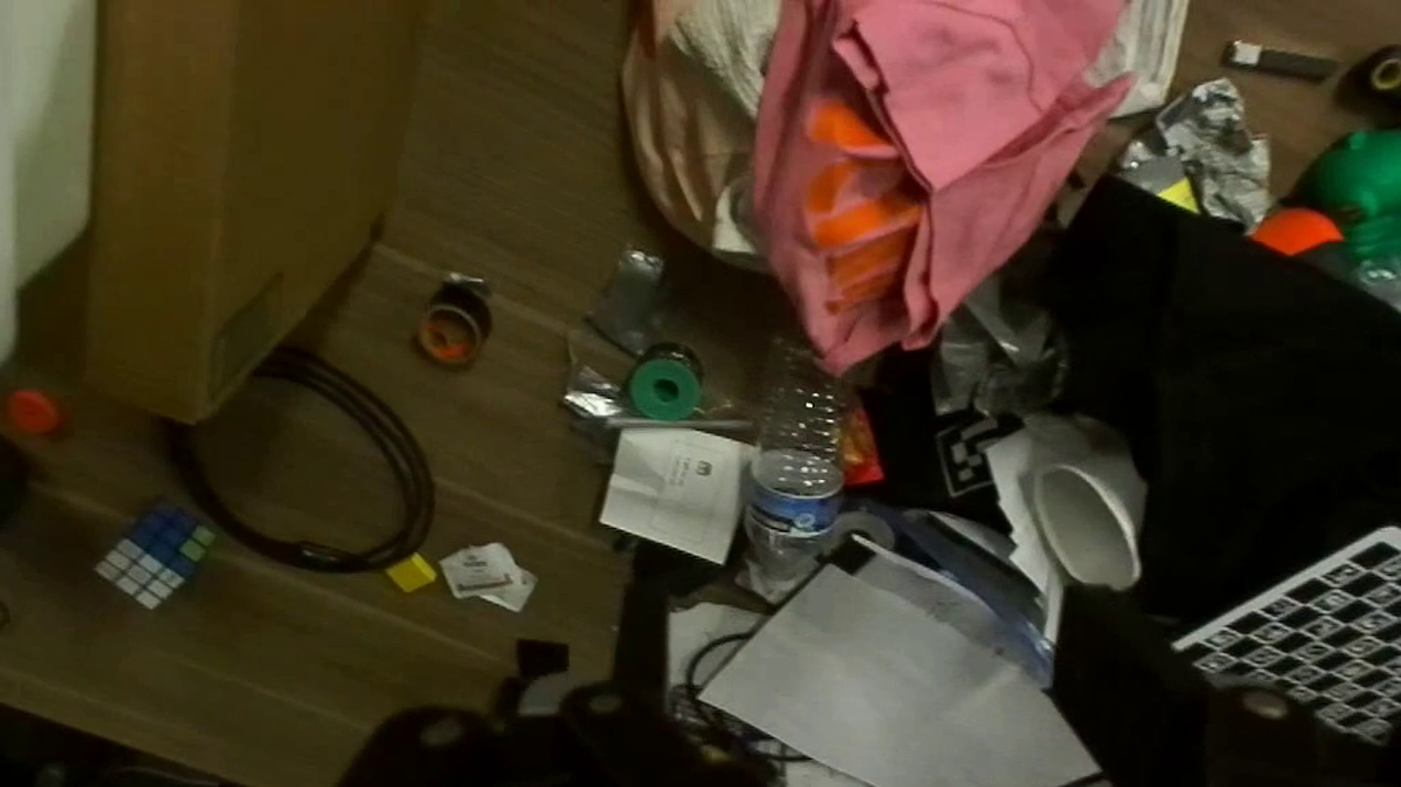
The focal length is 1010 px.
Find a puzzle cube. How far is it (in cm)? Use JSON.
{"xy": [155, 557], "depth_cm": 81.8}
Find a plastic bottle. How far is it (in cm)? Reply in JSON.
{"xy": [797, 502], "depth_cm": 70.0}
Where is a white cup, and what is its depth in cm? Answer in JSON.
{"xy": [1088, 529], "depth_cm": 64.9}
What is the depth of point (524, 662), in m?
0.915
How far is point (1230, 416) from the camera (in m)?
0.549
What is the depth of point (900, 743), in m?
0.883
